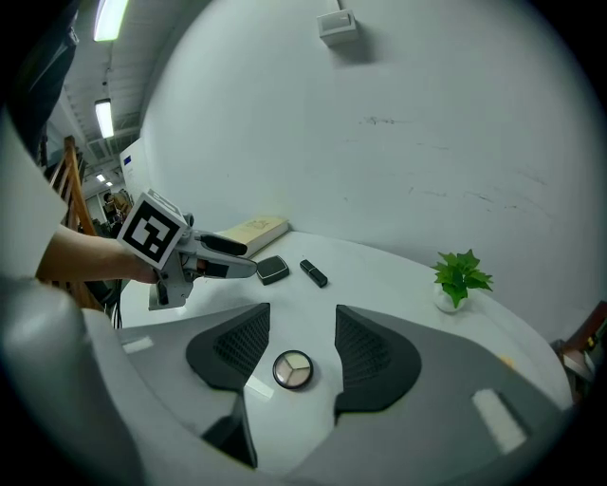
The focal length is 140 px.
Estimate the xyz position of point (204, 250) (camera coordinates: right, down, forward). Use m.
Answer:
(-0.133, 0.016, 0.170)

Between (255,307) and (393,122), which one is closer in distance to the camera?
(255,307)

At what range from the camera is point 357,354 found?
0.218ft

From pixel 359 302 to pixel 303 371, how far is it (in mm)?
148

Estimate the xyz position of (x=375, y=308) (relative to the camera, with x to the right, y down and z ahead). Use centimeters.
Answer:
(12.3, 12.2, 21.7)

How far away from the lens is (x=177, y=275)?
142 mm

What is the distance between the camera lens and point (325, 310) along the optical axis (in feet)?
0.746

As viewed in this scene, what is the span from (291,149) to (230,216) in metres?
0.474

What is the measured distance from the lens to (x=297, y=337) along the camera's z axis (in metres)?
0.190

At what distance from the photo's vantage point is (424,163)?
23.7 centimetres

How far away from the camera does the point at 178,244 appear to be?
0.146 metres

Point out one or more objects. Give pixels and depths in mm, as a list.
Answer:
- small round compact (292, 371): 136 mm

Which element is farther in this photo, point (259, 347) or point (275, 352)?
point (275, 352)

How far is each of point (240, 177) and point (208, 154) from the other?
10.70 inches

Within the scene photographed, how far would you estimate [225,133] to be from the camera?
46.0 cm

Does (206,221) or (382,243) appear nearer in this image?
(382,243)

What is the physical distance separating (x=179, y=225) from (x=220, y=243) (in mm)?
123

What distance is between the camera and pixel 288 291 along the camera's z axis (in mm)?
270
